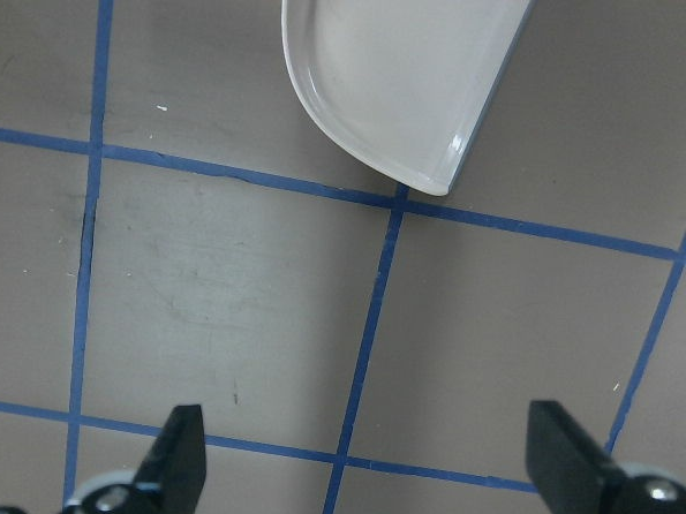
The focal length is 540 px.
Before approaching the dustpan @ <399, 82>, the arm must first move 3.6 cm to the right and 12.8 cm up.
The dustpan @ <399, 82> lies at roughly 39.8 cm from the camera.
